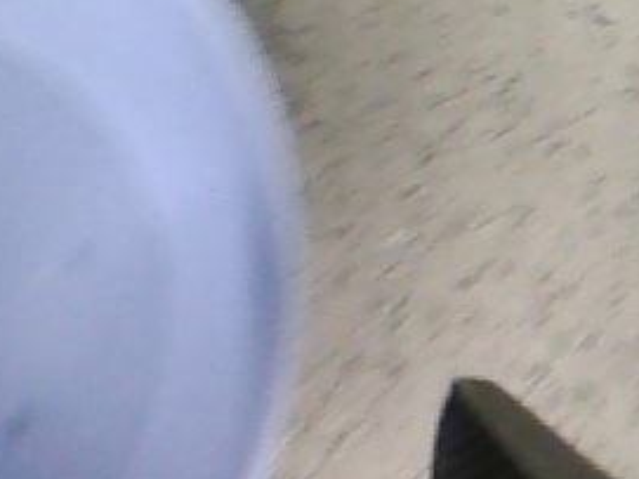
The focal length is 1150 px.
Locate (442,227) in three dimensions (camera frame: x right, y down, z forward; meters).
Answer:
(0.025, -0.003, 0.238)

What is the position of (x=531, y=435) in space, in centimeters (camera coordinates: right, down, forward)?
(1.8, 1.7, 10.4)

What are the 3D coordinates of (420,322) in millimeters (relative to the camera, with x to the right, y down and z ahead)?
(20, 16, 234)

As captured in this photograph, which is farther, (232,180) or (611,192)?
(611,192)

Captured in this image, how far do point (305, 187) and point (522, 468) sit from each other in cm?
14.4

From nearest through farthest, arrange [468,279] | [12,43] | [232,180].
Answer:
1. [232,180]
2. [12,43]
3. [468,279]

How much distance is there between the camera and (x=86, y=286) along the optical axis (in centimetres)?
21.7

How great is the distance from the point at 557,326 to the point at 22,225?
0.351ft

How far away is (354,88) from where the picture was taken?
242mm

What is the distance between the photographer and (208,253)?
19.6 centimetres

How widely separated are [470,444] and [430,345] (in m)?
0.127

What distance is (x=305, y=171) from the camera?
9.37 inches

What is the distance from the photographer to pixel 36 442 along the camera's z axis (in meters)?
0.210

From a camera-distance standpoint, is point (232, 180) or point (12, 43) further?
point (12, 43)

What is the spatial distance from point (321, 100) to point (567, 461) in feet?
0.492

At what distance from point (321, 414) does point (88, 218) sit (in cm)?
5.9

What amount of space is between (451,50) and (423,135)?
20mm

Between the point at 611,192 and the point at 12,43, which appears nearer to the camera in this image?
the point at 12,43

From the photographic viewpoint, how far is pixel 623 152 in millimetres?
245

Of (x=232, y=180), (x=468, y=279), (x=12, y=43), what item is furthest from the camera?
(x=468, y=279)

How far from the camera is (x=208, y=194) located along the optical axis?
19.2cm

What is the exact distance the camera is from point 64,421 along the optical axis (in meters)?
0.211

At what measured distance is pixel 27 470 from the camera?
208 millimetres
